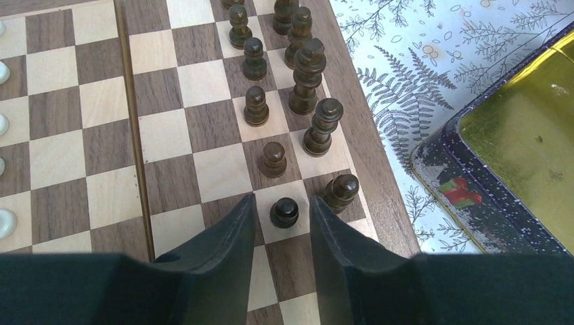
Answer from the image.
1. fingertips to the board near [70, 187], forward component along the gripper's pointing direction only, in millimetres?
13mm
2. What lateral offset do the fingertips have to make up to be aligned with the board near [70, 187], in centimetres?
left: 12.0cm
